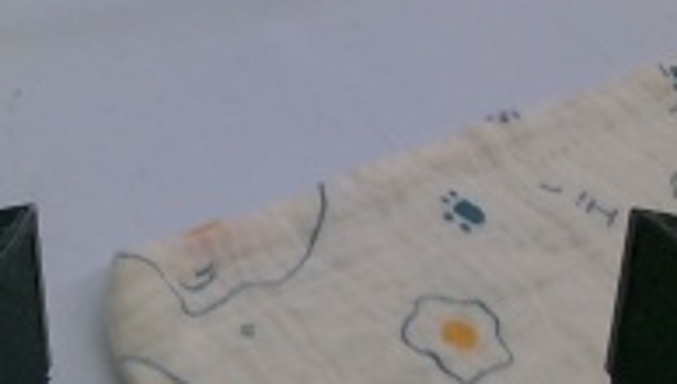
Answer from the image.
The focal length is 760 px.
[request] Answer this for the image: the spot at pixel (228, 158) closer to the camera than the spot at pixel (151, 5)?
[reply] Yes
[request] Camera distance of the spot at pixel (329, 92)? (in centimetres)
[reply] Around 27.0 cm
[request] What is the distance between the camera and the spot at pixel (329, 281)? (in centimetres)
[reply] Around 20.9 cm
[request] What's nearer the camera in this picture, the spot at pixel (371, 162) or the spot at pixel (601, 29)?
[reply] The spot at pixel (371, 162)
